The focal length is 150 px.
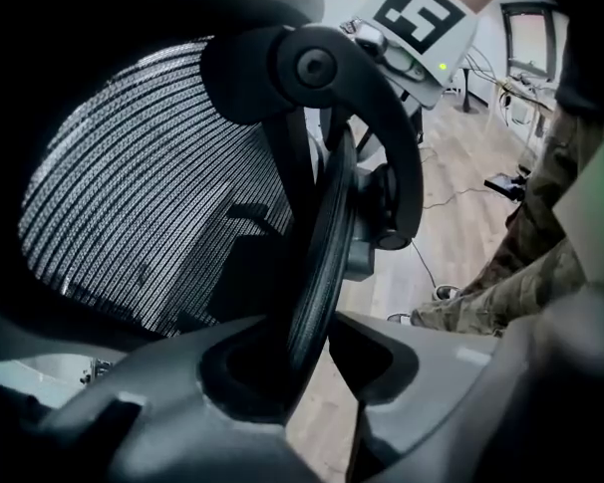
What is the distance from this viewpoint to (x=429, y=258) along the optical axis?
751 millimetres

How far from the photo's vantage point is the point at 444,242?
741mm

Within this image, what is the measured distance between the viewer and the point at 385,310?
0.75m

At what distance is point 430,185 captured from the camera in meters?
0.94

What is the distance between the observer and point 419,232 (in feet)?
2.80

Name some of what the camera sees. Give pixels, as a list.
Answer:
- curved back bracket (391, 136)
- mesh (137, 186)

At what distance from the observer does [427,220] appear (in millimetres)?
856

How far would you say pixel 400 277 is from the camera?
792 millimetres

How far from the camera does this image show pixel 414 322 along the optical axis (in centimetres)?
63.0
